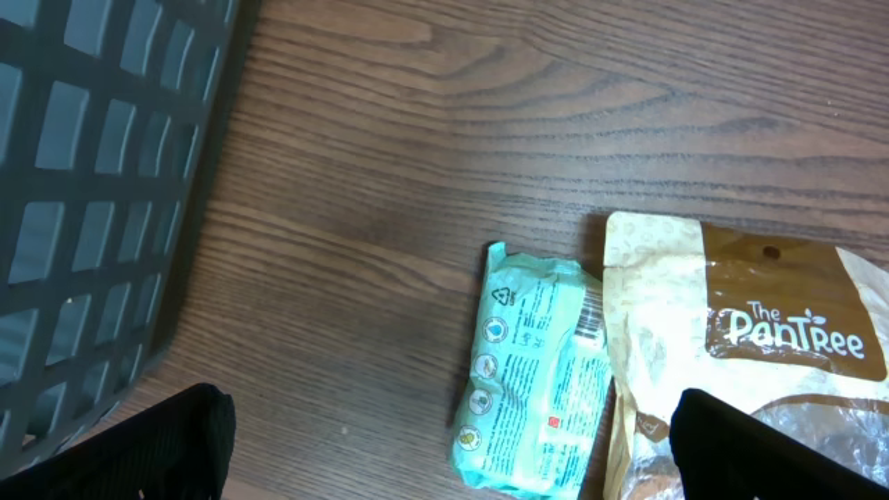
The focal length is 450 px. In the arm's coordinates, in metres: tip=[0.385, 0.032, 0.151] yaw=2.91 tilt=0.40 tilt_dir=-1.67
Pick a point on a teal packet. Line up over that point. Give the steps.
Teal packet: at (532, 407)
Going straight down, the gripper lands at: (460, 296)
Error right in the image ≈ 0.037 m
Error up in the image ≈ -0.052 m
Image right, in the arm's axes = (cos(yaw), sin(yaw)) = (cos(2.91), sin(2.91)) = (-0.973, 0.230)
Image up, in the arm's axes = (-sin(yaw), cos(yaw)) = (-0.230, -0.973)
Move = error right · image right + error up · image up = 0.037 · (-0.973, 0.230) + (-0.052) · (-0.230, -0.973) = (-0.024, 0.059) m
Goal = tip + move = (0.385, 0.032) + (-0.024, 0.059) = (0.361, 0.091) m
Distance to move = √((-0.024)² + 0.059²) = 0.064 m
Lined up to begin with (within 0.02 m)? 0.064 ≥ 0.02, so no
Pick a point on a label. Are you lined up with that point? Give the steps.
Label: at (788, 318)
Going straight down, the gripper lands at: (460, 296)
Error right in the image ≈ 0.145 m
Error up in the image ≈ -0.001 m
Image right, in the arm's axes = (cos(yaw), sin(yaw)) = (cos(2.91), sin(2.91)) = (-0.973, 0.230)
Image up, in the arm's axes = (-sin(yaw), cos(yaw)) = (-0.230, -0.973)
Move = error right · image right + error up · image up = 0.145 · (-0.973, 0.230) + (-0.001) · (-0.230, -0.973) = (-0.141, 0.034) m
Goal = tip + move = (0.385, 0.032) + (-0.141, 0.034) = (0.244, 0.066) m
Distance to move = √((-0.141)² + 0.034²) = 0.145 m
Lined up (within 0.02 m)? 0.145 ≥ 0.02, so no
